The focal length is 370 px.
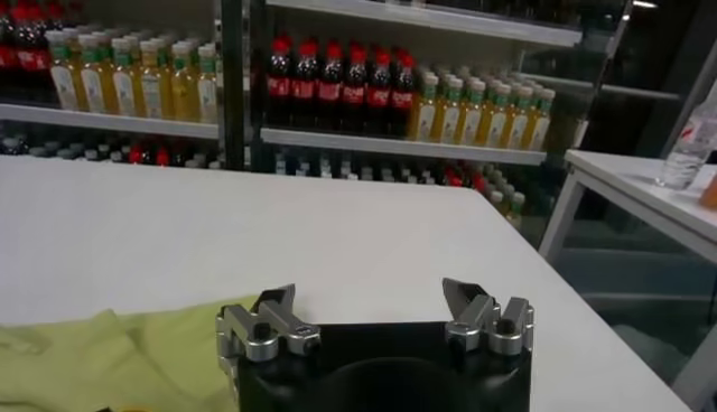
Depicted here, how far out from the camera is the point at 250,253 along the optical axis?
408 millimetres

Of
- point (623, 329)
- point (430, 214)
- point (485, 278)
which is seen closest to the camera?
point (485, 278)

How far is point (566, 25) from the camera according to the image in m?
1.054

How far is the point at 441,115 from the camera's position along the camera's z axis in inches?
43.30

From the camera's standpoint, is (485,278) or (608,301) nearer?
(485,278)

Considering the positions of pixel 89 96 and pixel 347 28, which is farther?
pixel 347 28

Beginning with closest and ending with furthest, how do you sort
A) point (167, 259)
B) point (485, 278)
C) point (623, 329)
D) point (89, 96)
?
point (167, 259)
point (485, 278)
point (89, 96)
point (623, 329)

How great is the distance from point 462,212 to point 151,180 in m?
0.459

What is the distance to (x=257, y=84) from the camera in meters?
0.978

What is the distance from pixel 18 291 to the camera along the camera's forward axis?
318 millimetres

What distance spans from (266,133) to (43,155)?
687mm

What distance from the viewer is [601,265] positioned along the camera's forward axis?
1.976 metres

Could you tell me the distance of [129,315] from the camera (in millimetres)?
309

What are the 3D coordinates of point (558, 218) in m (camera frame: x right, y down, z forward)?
(0.562, 0.024, 1.062)

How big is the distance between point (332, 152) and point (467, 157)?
0.460 meters

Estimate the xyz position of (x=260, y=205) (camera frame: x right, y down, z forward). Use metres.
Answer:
(-0.139, -0.007, 0.507)

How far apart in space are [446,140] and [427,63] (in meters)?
0.362

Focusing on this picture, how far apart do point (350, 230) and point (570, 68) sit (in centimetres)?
97.8

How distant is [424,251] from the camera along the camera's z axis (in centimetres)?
45.9

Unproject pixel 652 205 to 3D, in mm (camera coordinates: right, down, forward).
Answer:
(603, -10, 766)

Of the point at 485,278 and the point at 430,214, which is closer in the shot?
the point at 485,278

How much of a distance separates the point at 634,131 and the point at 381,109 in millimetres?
1664

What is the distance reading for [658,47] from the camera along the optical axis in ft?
5.864
